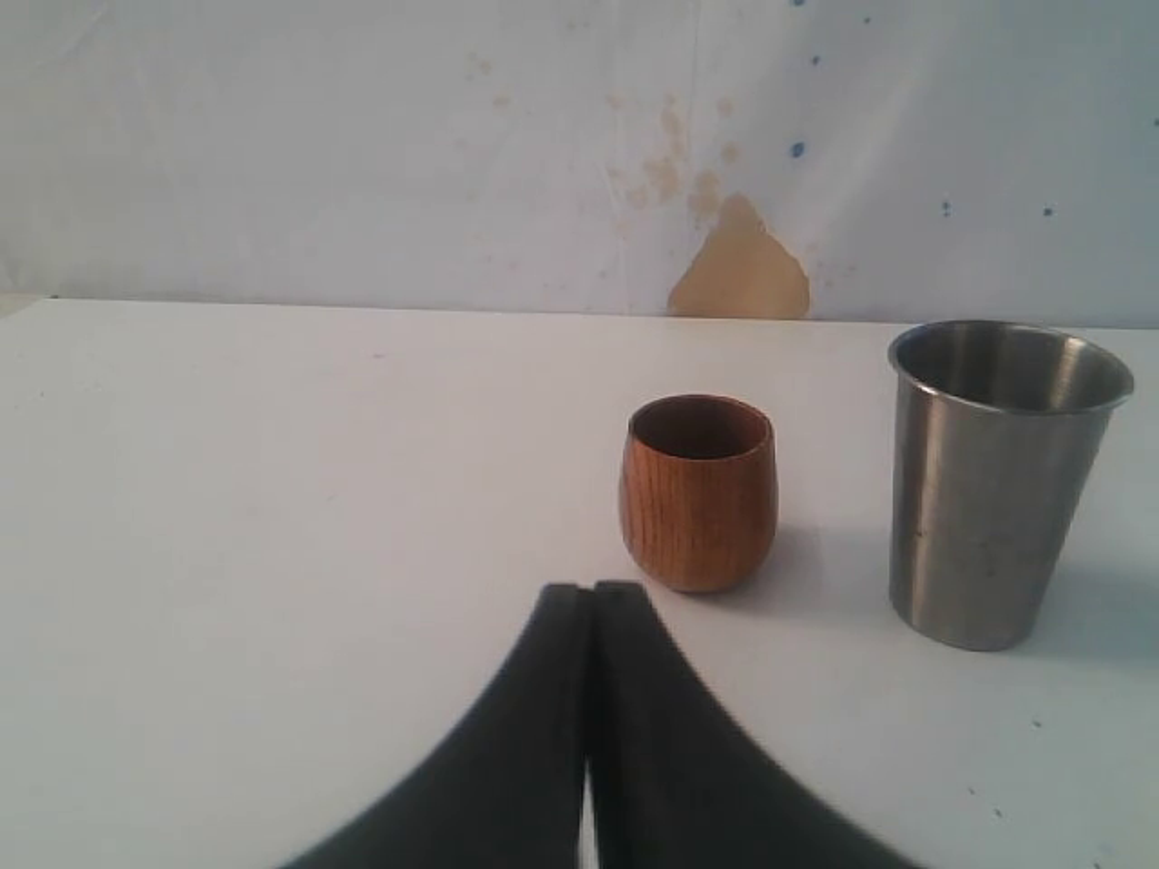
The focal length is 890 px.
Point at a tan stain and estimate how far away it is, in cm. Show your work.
Pixel: (743, 276)
Edge pixels: (738, 194), (738, 317)
Size in pixels = 317 − 194 = 123 px
Physical size ≈ 10.0 cm
Depth = focal length × physical size ÷ size in pixels = 890 × 10.0 ÷ 123 = 72.4 cm
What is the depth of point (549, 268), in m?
0.73
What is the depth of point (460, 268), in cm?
74.5
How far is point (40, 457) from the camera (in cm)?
55.0
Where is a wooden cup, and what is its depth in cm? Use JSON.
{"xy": [698, 480], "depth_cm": 37.7}
